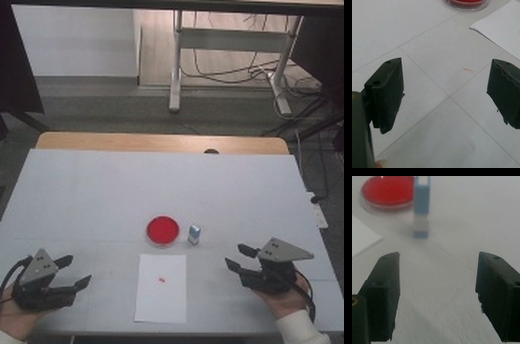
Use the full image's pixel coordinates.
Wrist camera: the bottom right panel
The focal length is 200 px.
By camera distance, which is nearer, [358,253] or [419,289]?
[419,289]

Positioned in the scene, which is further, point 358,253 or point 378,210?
point 378,210

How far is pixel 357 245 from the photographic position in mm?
198

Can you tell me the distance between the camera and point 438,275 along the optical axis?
0.589ft

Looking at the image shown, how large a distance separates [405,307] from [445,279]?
0.043m

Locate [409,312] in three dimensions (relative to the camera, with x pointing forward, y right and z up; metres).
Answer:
(0.155, -0.021, -0.041)

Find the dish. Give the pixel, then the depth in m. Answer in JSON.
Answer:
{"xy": [388, 190], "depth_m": 0.246}

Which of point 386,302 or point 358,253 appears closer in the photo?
point 386,302

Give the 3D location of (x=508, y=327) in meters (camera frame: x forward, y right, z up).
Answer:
(0.077, 0.027, -0.025)

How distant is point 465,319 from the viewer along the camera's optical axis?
0.154 m

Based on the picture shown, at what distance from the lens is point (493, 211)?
24.6cm

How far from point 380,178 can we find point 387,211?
0.061m

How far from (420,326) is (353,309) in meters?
0.093

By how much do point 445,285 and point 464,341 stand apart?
49mm

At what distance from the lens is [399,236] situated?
0.688 feet

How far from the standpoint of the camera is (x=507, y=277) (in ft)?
0.258

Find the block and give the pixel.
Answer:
(421, 204)

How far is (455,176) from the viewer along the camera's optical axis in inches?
11.84

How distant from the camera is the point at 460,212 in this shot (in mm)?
241
